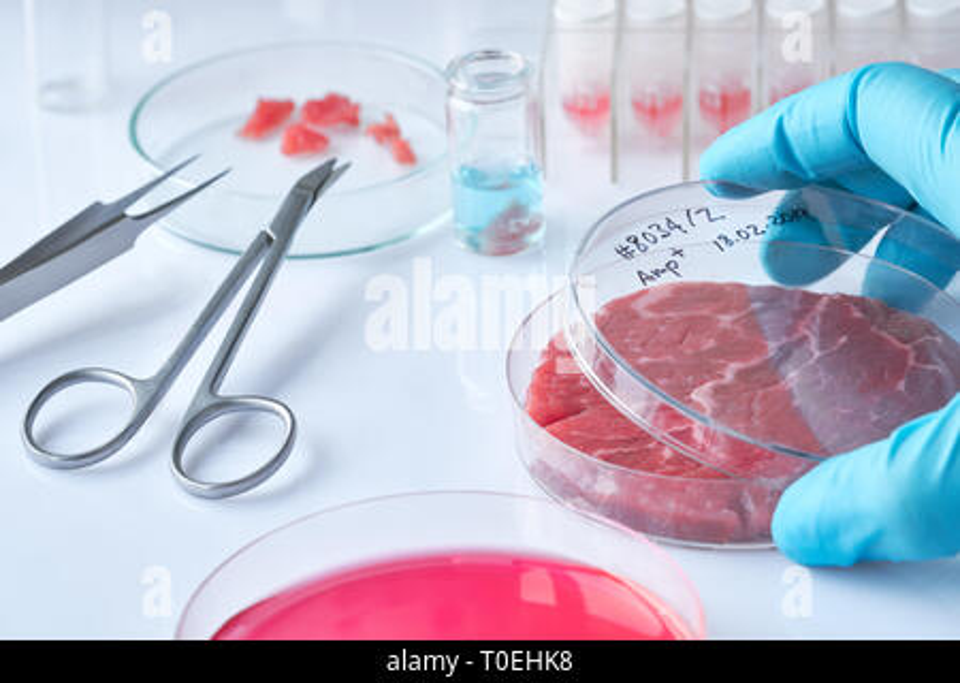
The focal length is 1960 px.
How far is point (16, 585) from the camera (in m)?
0.358
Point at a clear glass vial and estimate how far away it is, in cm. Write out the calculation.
Position in the image: (493, 152)
Edges: (487, 50), (502, 255)
Apparent size = √((502 − 487)² + (255 − 50)²) = 206 px
Physical size ≈ 4.6 cm
Distance from the camera = focal length × physical size / apparent size = 1960 × 4.6 / 206 = 43.8 cm
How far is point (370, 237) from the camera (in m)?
0.441
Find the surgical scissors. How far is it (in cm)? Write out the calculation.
Position in the image: (186, 348)
Edges: (71, 468), (344, 165)
Apparent size = √((344 − 71)² + (468 − 165)²) = 408 px
Physical size ≈ 8.5 cm
Distance from the camera = focal length × physical size / apparent size = 1960 × 8.5 / 408 = 40.8 cm
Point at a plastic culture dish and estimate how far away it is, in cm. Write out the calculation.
Position in the image: (438, 577)
Edges: (190, 598), (681, 573)
Apparent size = √((681 − 190)² + (598 − 573)²) = 492 px
Physical size ≈ 8.7 cm
Distance from the camera = focal length × physical size / apparent size = 1960 × 8.7 / 492 = 34.7 cm
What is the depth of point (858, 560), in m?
0.352
